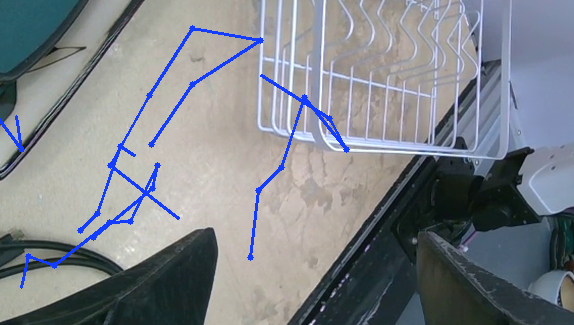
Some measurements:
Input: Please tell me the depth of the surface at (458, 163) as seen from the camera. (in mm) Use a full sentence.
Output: The surface at (458, 163) appears at a camera distance of 621 millimetres.
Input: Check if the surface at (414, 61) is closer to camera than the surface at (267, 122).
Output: No.
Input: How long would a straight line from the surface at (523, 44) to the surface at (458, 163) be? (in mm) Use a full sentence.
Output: Between the surface at (523, 44) and the surface at (458, 163), the distance is 242 millimetres.
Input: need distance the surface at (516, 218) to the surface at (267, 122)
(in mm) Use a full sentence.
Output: The surface at (267, 122) lies at a distance from the surface at (516, 218) of about 302 millimetres.
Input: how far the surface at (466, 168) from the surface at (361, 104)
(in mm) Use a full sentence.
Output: The Euclidean distance from the surface at (466, 168) to the surface at (361, 104) measures 245 millimetres.
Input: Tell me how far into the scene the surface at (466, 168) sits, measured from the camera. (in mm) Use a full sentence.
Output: The depth of the surface at (466, 168) is 638 millimetres.
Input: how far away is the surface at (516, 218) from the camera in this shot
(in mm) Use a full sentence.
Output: The surface at (516, 218) is at a depth of 476 millimetres.
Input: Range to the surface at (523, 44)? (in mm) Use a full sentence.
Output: The surface at (523, 44) is at a depth of 676 millimetres.
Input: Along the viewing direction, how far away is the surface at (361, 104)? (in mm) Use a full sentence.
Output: Relative to the camera, the surface at (361, 104) sits at a depth of 497 millimetres.
